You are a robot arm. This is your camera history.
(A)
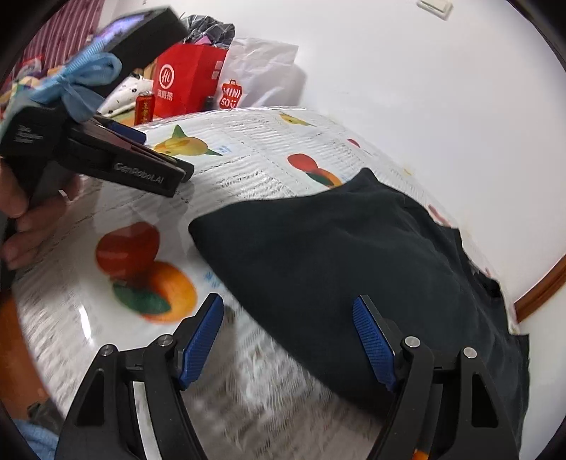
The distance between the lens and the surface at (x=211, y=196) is 17.9 centimetres.
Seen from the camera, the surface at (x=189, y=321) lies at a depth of 8.5 centimetres.
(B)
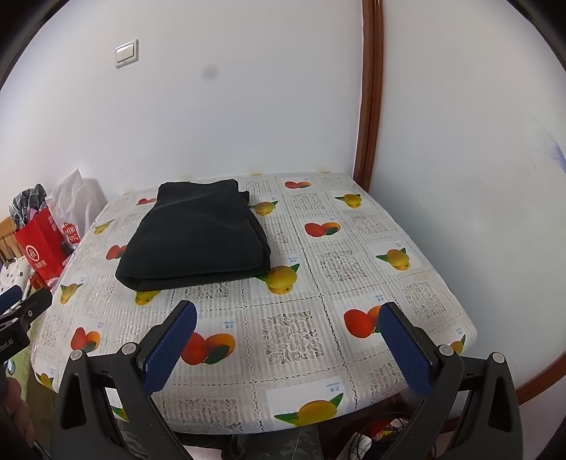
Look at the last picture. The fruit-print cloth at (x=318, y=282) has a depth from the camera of 34.7 centimetres.
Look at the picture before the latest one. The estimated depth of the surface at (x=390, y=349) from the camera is 7.1 centimetres.
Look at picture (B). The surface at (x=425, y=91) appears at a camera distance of 37.1 centimetres.
